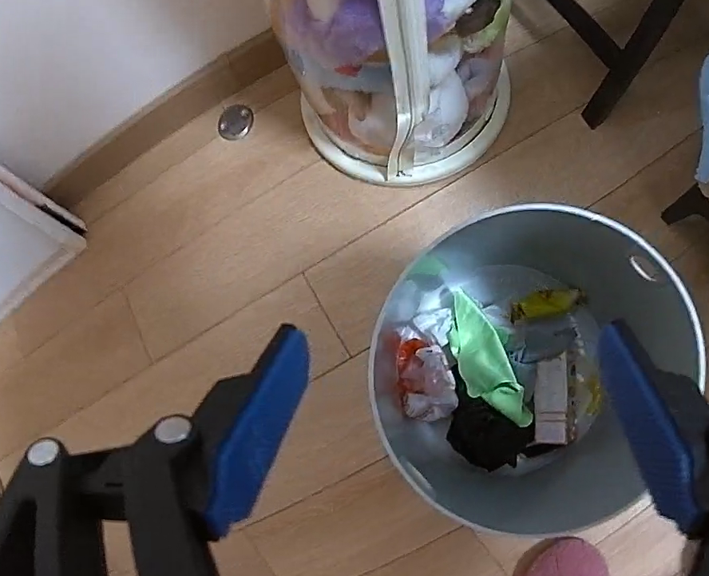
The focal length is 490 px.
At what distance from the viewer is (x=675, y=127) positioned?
0.561m

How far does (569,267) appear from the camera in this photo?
43.3 cm

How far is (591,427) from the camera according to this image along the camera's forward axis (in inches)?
18.68

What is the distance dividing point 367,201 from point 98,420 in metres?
0.521

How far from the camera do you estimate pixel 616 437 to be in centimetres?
38.9

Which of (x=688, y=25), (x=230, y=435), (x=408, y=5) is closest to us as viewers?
(x=230, y=435)

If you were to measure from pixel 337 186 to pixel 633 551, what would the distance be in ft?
2.043

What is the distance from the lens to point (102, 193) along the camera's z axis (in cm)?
71.5

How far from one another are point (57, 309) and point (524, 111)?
2.574ft

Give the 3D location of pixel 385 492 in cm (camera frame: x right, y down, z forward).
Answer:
(2.8, 25.2, 56.7)

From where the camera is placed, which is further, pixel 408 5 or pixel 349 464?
pixel 349 464

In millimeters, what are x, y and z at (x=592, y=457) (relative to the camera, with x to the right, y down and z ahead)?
(213, 169, 405)

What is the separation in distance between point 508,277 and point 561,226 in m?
0.207

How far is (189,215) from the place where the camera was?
2.218ft

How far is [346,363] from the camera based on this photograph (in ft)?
1.973

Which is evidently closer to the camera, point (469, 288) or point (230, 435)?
point (230, 435)

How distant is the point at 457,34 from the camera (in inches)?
15.56

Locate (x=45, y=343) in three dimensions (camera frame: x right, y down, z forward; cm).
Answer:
(-51.5, 11.3, 69.5)

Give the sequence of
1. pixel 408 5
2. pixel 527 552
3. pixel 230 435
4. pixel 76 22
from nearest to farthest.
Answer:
pixel 230 435 → pixel 408 5 → pixel 76 22 → pixel 527 552

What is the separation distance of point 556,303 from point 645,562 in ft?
1.247

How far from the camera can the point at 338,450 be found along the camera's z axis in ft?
1.920

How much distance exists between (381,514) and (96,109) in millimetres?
647

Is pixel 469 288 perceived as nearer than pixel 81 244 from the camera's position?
Yes
